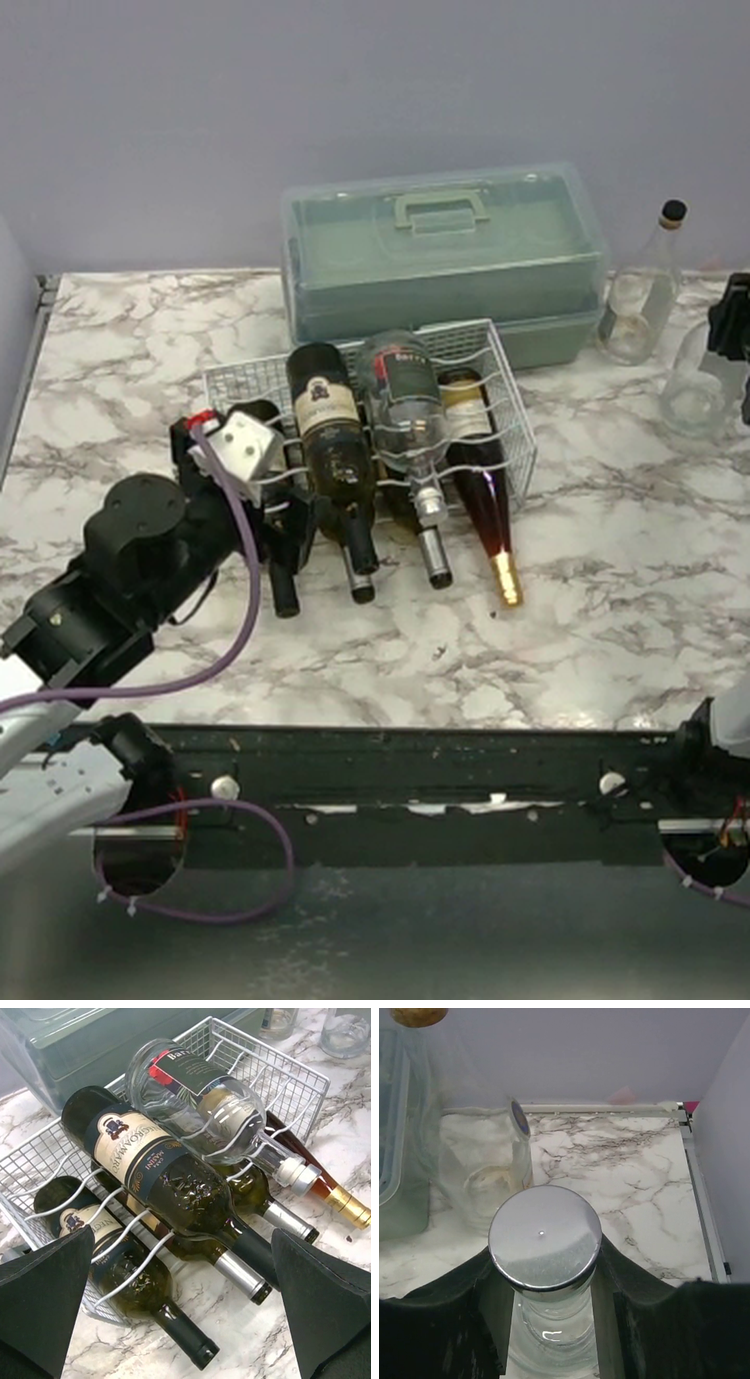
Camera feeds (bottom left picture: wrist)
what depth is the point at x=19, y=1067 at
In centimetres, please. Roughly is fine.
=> roughly 44 centimetres
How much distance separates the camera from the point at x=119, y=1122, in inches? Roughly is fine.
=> roughly 12 inches
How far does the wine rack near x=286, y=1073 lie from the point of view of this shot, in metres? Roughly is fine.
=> roughly 0.40 metres
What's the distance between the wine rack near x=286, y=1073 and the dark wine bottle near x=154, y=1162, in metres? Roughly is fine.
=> roughly 0.24 metres
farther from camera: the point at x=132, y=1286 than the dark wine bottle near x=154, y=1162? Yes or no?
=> yes
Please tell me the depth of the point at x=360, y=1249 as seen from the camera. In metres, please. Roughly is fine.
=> roughly 0.40 metres
